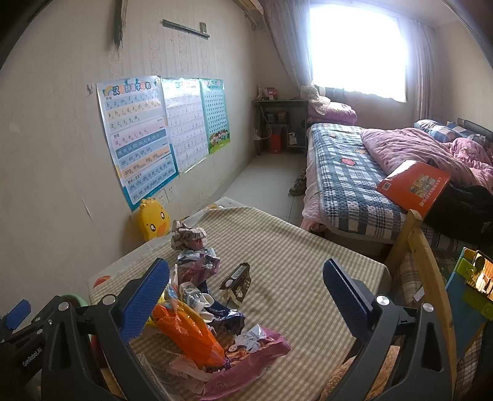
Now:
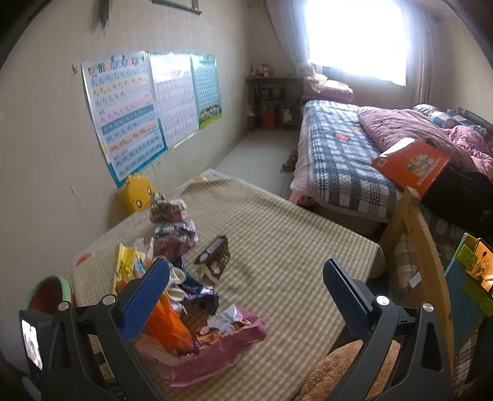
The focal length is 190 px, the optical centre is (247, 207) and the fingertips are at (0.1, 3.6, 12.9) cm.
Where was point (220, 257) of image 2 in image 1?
[243, 282]
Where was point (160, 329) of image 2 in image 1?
[191, 347]
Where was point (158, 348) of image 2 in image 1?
[191, 365]
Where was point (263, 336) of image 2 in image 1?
[287, 350]
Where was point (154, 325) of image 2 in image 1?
[185, 343]
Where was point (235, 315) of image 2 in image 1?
[260, 333]
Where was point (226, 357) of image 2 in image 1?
[253, 371]
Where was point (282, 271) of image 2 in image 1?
[299, 294]
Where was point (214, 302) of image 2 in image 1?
[240, 323]
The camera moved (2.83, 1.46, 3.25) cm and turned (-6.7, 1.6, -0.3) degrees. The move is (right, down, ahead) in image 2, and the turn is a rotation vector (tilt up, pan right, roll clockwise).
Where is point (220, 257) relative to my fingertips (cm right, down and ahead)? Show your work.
Same point in image 1: (243, 282)
Lens distortion: small
With the camera's turn undone = (243, 282) rotated by (6.7, -1.6, 0.3) degrees = (238, 257)
Disparity in x = 238 - 220 = 18 px
Pixels from centre = 238 - 247 = -9 px
Depth = (focal length * move right - pixels from centre * move ahead) / disparity = (190 * 2.83 - (-9) * 3.25) / 18 = (537.7 - (-29.25)) / 18 = 566.95 / 18 = 31.5 cm
Right of the camera ~ -4.6 cm
Down from the camera ~ 8.4 cm
Offset = (right, down, depth) - fingertips = (-4.6, 8.4, 31.5) - (0.1, 3.6, 12.9) = (-4.7, 4.8, 18.6) cm
Between the fingers? no
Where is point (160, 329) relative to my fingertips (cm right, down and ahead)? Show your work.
Same point in image 1: (191, 347)
Lens distortion: too large to triangulate
Estimated depth ~ 15.9 cm
Right of the camera ~ -9.5 cm
Down from the camera ~ 13.3 cm
Offset = (right, down, depth) - fingertips = (-9.5, 13.3, 15.9) - (0.1, 3.6, 12.9) = (-9.6, 9.7, 3.0) cm
Between the fingers? no
